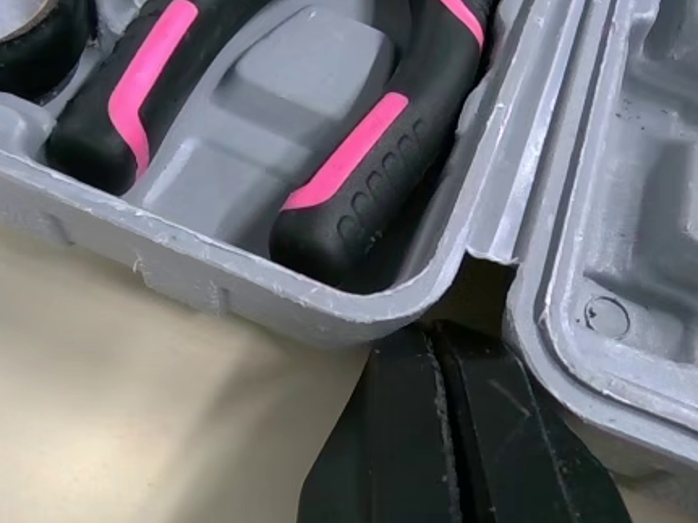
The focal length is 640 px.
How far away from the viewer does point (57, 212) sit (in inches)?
3.32

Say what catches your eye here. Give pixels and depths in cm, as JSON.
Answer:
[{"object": "hinge", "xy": [502, 227], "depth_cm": 8.3}]

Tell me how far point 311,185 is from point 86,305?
0.036m

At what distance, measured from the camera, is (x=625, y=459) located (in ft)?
0.250

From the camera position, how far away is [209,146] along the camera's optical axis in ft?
0.332

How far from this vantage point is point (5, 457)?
0.080m

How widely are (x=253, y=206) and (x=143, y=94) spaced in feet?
0.071

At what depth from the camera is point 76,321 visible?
0.089m

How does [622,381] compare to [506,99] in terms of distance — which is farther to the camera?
[506,99]

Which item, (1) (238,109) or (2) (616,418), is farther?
(1) (238,109)

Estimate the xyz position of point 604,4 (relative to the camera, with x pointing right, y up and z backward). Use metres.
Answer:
(0.046, 0.046, -0.113)

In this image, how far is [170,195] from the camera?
96 mm

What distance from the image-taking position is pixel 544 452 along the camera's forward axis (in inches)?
2.49

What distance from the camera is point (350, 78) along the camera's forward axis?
0.359 feet

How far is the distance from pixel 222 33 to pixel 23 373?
6.0 cm

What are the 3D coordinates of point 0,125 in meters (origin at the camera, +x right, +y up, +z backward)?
(-0.047, 0.019, -0.089)
